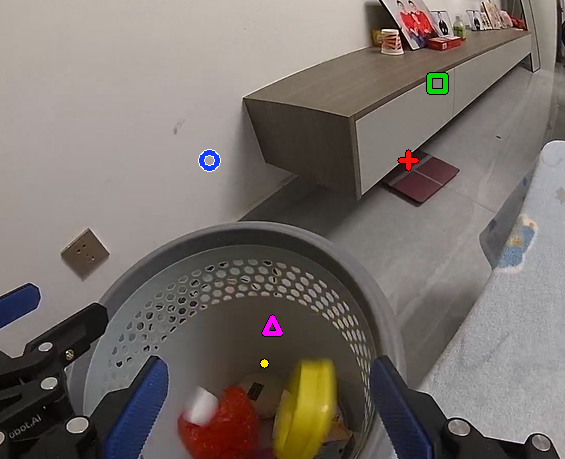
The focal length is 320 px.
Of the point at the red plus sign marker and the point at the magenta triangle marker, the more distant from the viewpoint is the point at the red plus sign marker.
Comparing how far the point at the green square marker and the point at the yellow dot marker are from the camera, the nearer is the point at the yellow dot marker.
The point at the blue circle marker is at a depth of 74.7cm.
